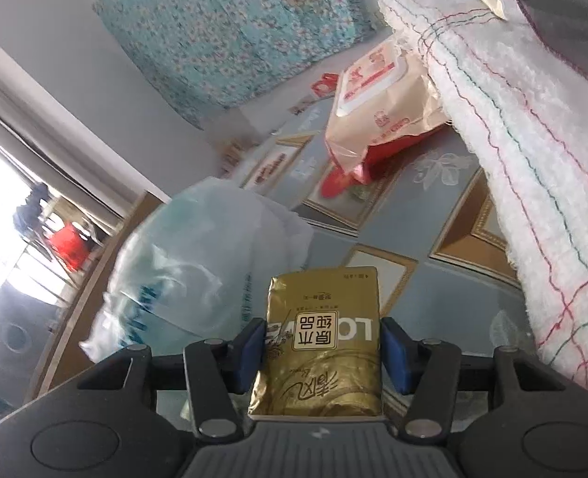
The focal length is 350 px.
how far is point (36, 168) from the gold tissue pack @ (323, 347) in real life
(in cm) 224.1 centimeters
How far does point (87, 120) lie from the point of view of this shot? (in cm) 153.7 centimeters
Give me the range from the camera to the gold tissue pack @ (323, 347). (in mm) 111 millimeters
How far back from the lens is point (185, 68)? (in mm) 1768 millimeters
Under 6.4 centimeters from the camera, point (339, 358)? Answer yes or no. no
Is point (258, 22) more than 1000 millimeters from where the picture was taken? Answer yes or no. yes
